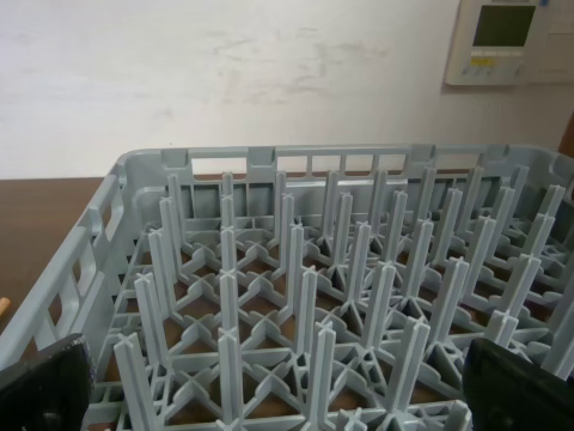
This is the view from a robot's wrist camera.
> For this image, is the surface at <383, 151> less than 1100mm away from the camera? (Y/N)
Y
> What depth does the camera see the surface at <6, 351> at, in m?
0.180m
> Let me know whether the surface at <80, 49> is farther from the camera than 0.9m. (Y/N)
N
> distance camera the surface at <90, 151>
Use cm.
58.2cm
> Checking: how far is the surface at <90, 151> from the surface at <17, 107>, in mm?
111mm
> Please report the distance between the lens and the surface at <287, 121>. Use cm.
60.3cm
